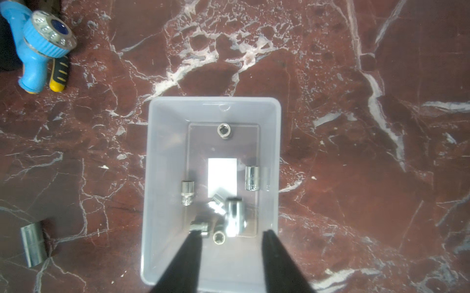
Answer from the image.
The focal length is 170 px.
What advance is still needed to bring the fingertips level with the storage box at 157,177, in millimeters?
59
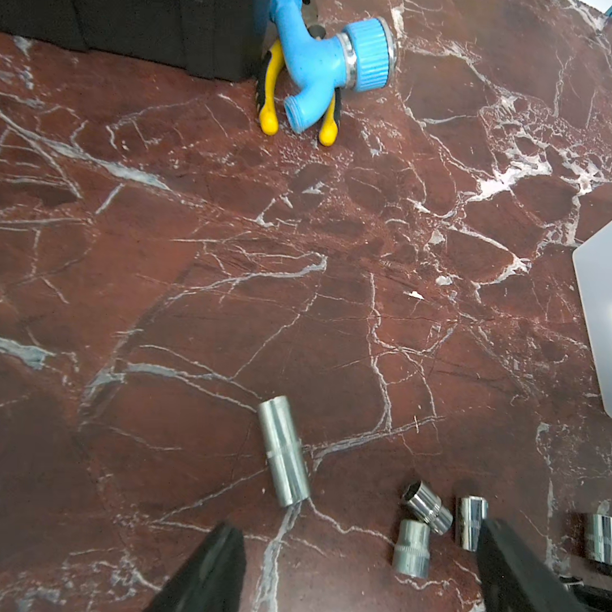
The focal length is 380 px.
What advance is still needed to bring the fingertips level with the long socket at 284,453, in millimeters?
75
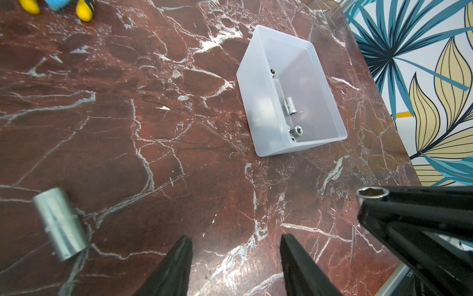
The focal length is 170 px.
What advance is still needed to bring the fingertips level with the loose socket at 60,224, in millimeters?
20
